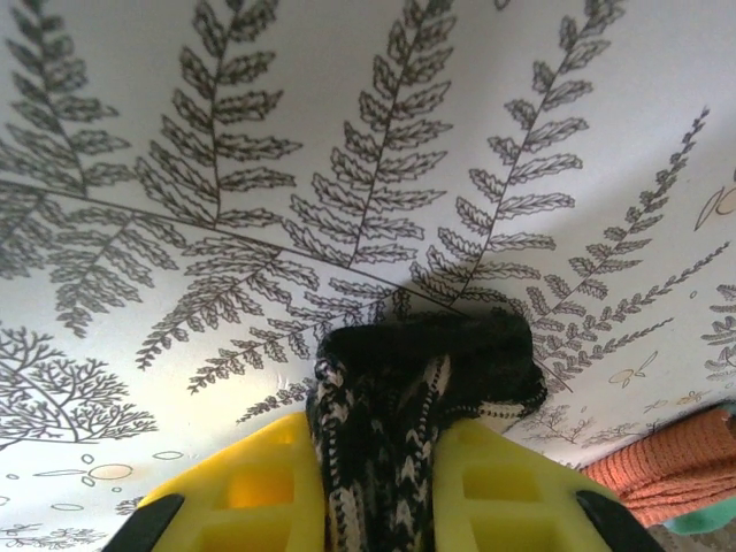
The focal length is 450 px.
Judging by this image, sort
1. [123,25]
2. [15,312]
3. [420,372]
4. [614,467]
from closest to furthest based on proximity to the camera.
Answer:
[123,25] < [15,312] < [420,372] < [614,467]

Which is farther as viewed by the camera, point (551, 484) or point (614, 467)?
point (614, 467)

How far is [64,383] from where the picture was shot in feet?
0.249

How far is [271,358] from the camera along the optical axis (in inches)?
3.35

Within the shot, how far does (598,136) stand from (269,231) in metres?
0.048

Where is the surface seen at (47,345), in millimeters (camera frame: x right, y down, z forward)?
(-50, 11, 68)

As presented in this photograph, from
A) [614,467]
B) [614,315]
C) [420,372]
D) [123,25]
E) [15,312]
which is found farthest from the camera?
[614,467]

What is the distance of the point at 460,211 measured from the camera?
6.8cm

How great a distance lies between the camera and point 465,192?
6.5 centimetres

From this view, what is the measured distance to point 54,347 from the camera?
69 millimetres

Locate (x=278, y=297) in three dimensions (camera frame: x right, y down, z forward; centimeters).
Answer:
(-1.5, 0.3, 7.3)

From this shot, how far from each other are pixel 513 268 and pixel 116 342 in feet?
0.226

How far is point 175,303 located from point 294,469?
0.105 ft

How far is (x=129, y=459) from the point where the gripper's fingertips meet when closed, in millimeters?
59

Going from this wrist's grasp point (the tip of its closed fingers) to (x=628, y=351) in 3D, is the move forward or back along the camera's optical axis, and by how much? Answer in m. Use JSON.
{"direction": "forward", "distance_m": 0.032}

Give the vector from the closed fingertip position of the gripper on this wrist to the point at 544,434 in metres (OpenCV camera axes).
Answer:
(0.062, 0.024, 0.072)

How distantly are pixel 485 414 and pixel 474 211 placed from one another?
4.8 cm

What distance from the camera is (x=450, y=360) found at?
8.5 cm

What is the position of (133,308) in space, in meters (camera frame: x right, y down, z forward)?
(-0.036, 0.005, 0.067)

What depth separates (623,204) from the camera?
0.076 m

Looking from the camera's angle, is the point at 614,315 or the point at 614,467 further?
the point at 614,467

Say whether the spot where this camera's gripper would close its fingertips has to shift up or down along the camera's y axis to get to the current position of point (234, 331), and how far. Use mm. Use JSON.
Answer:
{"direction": "up", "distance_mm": 25}

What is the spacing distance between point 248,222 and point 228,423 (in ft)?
0.195

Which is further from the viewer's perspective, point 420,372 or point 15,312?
point 420,372

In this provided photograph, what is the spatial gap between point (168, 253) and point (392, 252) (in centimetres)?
3.3

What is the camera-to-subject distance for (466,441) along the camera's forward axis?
3.09 inches

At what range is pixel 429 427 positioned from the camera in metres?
0.075
